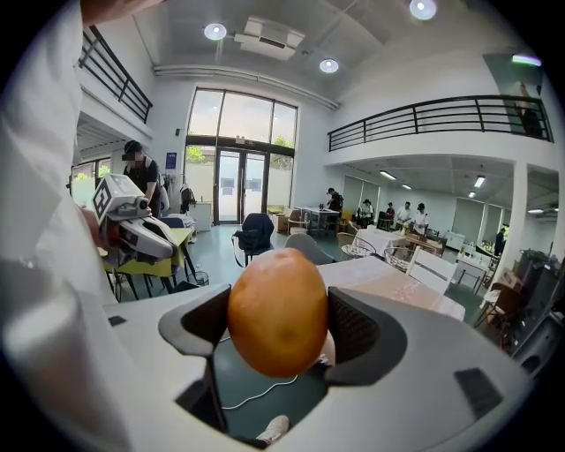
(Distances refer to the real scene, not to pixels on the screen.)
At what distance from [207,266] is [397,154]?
4.505 m

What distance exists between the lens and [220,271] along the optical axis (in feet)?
5.987

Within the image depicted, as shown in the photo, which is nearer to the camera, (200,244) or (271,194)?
(200,244)

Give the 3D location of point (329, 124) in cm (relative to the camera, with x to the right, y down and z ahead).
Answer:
(189.1, -391.5, 434.8)

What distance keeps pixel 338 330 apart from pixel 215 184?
170.85 inches

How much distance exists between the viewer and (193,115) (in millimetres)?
2887

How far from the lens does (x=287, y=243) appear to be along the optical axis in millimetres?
1126

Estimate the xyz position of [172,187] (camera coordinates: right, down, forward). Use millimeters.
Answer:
(-2870, -982, 2885)

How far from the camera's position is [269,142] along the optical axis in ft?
13.076

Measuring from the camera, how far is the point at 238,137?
3.582 meters

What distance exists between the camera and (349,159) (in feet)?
12.056

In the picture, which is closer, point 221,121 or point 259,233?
point 259,233

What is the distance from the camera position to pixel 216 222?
13.048ft

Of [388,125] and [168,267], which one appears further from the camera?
[388,125]

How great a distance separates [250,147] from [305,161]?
192.9cm

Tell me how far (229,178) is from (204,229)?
5.548 ft

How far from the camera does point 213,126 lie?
10.582ft

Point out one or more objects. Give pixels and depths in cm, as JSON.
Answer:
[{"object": "bun", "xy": [278, 312], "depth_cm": 8.0}]
